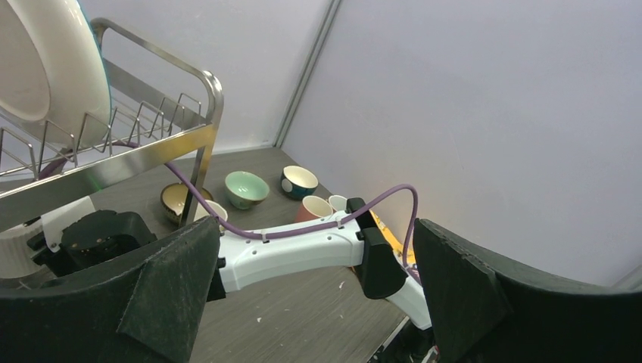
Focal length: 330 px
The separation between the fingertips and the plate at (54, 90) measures 24.3 cm.
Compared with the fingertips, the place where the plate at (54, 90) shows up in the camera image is higher.
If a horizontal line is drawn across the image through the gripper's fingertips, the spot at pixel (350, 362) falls below it.
